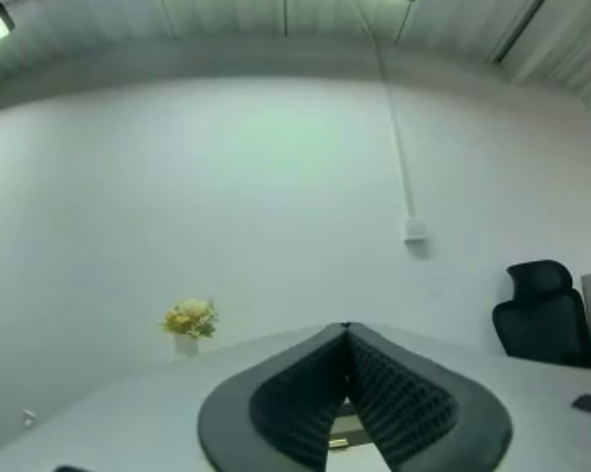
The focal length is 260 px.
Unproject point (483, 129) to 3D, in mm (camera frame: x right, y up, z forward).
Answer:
(1036, 581, 1104)

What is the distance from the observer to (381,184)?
1.04 meters

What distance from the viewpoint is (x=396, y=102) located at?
3.810 ft

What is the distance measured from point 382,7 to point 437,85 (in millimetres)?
591

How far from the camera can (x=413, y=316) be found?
0.90 meters

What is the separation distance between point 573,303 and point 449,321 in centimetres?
58.9

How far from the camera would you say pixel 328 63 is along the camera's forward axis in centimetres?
125.2

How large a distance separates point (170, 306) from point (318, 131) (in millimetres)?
964

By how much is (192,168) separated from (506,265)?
4.850ft

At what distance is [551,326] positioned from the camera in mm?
690

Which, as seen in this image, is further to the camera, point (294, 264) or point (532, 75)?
point (532, 75)

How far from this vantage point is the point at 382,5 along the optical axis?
1.09 m

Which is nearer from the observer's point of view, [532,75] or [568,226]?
[568,226]

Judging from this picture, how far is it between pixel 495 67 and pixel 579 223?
4.136 ft

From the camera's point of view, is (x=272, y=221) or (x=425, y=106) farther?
(x=425, y=106)

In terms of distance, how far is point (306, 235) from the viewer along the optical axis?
1.00 m

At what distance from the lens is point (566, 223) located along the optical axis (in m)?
0.94

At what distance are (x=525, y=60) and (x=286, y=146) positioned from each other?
1738mm

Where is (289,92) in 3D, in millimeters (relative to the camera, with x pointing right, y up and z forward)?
(-50, 733, 1197)

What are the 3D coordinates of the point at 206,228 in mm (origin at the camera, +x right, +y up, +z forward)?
(-357, 26, 1027)

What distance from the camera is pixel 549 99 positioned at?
1173 mm
